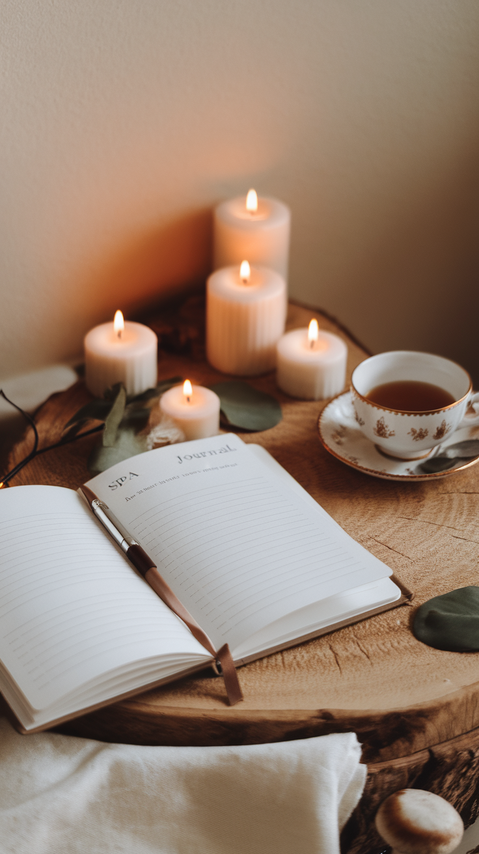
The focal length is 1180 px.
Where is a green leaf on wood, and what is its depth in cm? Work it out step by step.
Pixel: (246, 405)
Edge pixels: (211, 386), (278, 422)
Apparent size = √((278 − 211)² + (422 − 386)²) = 76 px
Real size ≈ 6.3 cm
Depth = focal length × real size / apparent size = 1180 × 6.3 / 76 = 97.8 cm
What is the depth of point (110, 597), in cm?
75.8
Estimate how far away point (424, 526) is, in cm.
86.9
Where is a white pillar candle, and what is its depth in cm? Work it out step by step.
Pixel: (244, 319)
Edge pixels: (239, 375), (246, 262)
Apparent size = √((246 − 239)² + (375 − 262)²) = 113 px
Real size ≈ 9.7 cm
Depth = focal length × real size / apparent size = 1180 × 9.7 / 113 = 101.3 cm
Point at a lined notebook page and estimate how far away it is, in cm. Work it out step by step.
Pixel: (232, 534)
Edge pixels: (109, 470), (342, 590)
Apparent size = √((342 − 109)² + (590 − 470)²) = 262 px
Real size ≈ 18.2 cm
Depth = focal length × real size / apparent size = 1180 × 18.2 / 262 = 82.0 cm
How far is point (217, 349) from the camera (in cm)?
103.1
